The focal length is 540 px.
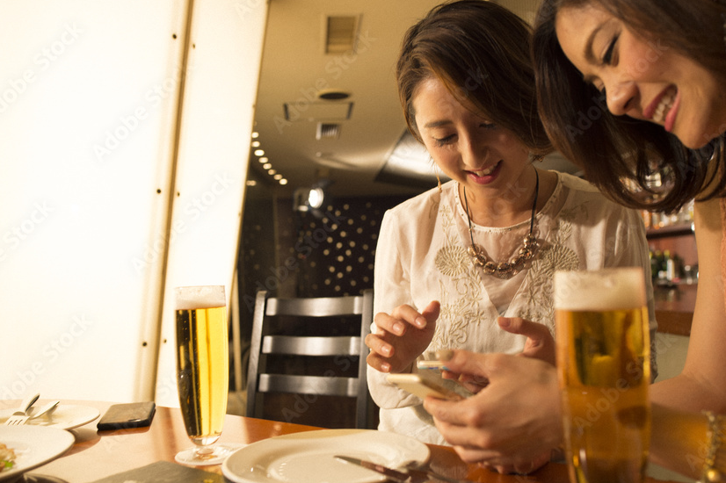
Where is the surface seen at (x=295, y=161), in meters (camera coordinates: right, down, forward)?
(-1.18, -1.41, 9.62)

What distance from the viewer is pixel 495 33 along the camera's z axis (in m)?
1.57

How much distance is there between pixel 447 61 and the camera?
155cm

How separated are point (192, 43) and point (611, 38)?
7.10ft

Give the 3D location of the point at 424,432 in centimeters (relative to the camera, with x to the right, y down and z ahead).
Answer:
(18, 57, 160)

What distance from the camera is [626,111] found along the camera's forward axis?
3.19ft

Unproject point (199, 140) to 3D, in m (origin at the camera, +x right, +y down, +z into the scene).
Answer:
(-0.83, -0.51, 2.80)

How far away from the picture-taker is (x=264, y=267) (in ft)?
37.0

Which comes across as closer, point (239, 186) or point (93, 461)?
point (93, 461)

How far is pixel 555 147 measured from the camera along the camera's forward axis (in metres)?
1.35

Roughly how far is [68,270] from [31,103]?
601mm

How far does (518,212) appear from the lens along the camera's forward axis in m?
1.75

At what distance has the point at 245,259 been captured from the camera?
10.0 meters

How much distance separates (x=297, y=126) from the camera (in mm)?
7670

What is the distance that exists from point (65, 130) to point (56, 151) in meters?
0.09

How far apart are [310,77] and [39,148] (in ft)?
14.5

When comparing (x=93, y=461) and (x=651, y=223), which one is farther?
(x=651, y=223)

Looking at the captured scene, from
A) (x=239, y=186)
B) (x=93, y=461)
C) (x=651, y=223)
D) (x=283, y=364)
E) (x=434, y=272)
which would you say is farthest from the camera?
(x=283, y=364)

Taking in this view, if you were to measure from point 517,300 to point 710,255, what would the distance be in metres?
0.57

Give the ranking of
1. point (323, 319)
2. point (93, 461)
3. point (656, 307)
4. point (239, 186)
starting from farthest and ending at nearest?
1. point (323, 319)
2. point (239, 186)
3. point (656, 307)
4. point (93, 461)

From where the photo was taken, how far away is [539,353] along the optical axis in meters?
1.00

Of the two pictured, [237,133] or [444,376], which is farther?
[237,133]

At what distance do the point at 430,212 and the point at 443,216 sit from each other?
0.18ft
